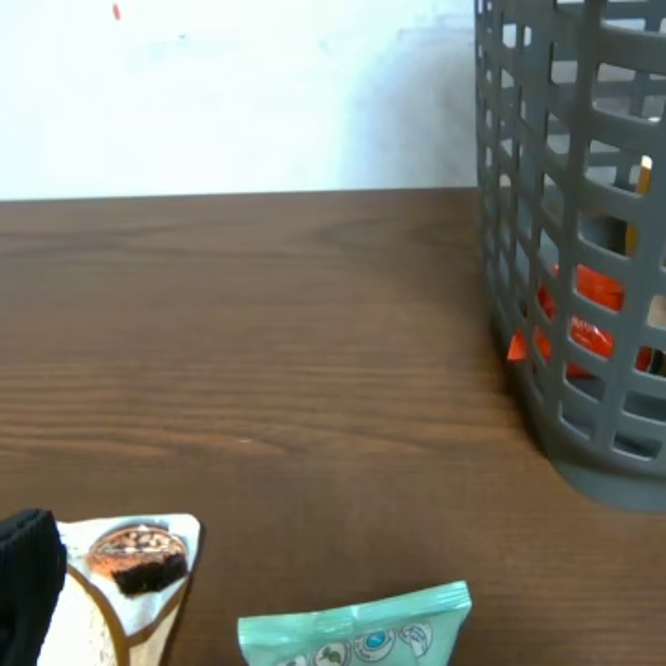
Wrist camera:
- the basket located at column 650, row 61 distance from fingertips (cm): 14.9
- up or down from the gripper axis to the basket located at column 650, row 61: up
